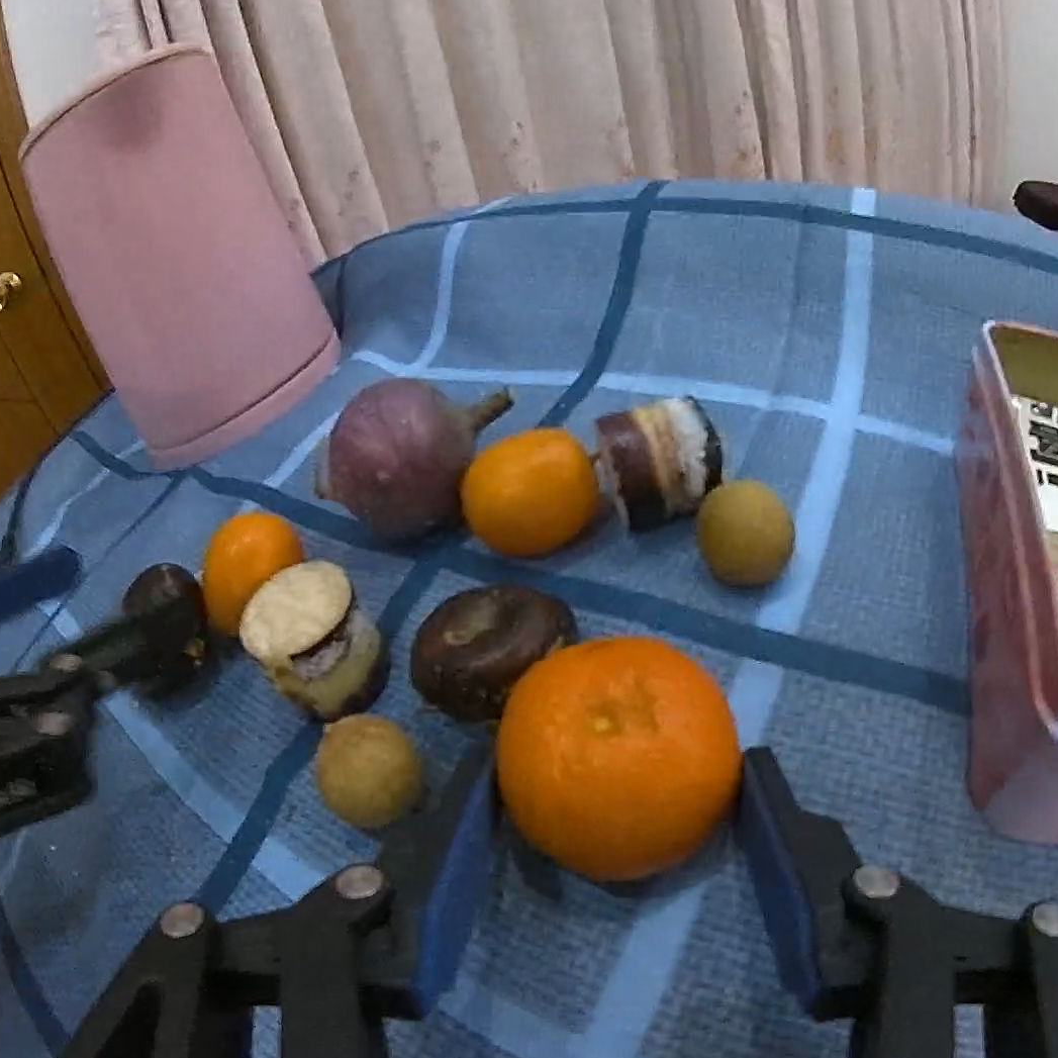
<question>Which is horizontally closer to the image's left edge, the orange at x=617, y=740 or the pink cylinder at x=179, y=261?</question>
<answer>the pink cylinder</answer>
<question>Taking error as where the robot ended minus where it should be, in image x increasing rightward: if it should be at the pink cylinder at x=179, y=261 but ended at the orange at x=617, y=740, is the error negative or positive?</question>
<answer>positive</answer>
<question>If the gripper traveled in a straight line from the camera to each object, which trip would be shorter, the orange at x=617, y=740 or the pink cylinder at x=179, y=261?</question>
<answer>the orange</answer>
